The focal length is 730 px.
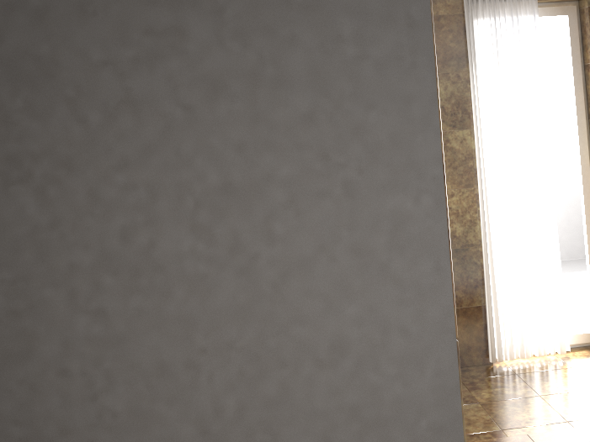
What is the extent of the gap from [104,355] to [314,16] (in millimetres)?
273

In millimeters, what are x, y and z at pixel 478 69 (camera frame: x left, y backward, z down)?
(-1124, -4329, -919)

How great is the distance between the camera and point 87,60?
1.62 ft

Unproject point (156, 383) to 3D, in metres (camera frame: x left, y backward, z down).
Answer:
(0.09, -0.53, 0.11)

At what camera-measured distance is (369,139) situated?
516 mm

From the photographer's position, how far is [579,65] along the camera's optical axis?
4.49 m

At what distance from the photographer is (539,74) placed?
4.34 meters

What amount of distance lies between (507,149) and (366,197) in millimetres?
4100

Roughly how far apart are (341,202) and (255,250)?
69mm

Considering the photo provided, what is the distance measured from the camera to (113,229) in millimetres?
512

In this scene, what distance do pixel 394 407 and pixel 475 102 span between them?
4.01 meters

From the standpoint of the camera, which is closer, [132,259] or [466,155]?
[132,259]

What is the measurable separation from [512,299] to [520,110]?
115 cm

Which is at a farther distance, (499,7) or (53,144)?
(499,7)

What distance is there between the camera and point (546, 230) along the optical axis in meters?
4.51

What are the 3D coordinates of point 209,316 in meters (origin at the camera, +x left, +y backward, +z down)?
(0.06, -0.53, 0.06)

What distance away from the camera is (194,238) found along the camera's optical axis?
52 centimetres

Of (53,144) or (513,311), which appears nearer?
(53,144)

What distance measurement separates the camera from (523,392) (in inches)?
163

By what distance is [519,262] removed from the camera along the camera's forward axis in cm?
448

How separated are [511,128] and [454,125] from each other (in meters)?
0.35
